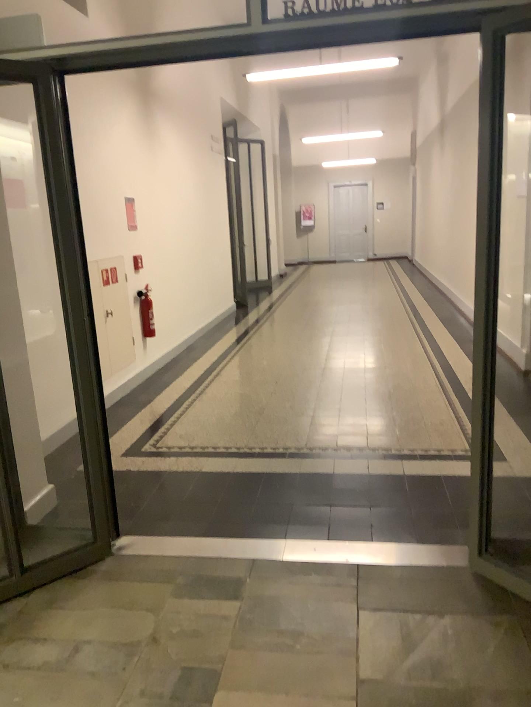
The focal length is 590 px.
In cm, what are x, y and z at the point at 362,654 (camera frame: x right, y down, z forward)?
(34, 108, 205)

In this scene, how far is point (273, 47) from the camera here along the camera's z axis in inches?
82.1

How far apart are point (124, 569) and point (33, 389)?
1731mm

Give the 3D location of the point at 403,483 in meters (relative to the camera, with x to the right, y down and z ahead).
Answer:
(0.80, 0.79, 3.36)

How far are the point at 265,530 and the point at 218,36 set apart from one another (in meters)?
2.19

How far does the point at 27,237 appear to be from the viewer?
156 inches

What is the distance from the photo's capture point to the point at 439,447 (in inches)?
151

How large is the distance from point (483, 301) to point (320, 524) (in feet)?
4.64

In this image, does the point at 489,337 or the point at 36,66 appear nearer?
the point at 489,337

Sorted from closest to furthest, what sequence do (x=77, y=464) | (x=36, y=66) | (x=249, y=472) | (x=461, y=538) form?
(x=36, y=66), (x=461, y=538), (x=249, y=472), (x=77, y=464)

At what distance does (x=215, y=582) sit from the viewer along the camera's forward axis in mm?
2512

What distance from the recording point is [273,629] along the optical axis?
2195 mm

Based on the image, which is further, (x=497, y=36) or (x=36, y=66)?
(x=36, y=66)

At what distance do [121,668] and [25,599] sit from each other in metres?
0.62

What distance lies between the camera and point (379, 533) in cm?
283

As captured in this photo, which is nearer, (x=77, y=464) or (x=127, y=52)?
(x=127, y=52)

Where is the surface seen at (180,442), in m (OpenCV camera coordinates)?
(-0.60, 0.68, 4.18)

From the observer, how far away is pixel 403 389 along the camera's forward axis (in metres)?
4.99

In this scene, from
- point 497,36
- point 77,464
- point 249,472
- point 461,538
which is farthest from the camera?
point 77,464

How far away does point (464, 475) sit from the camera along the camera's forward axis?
344 centimetres

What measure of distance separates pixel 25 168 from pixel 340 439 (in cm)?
275

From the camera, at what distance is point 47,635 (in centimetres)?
222

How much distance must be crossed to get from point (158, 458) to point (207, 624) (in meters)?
1.75
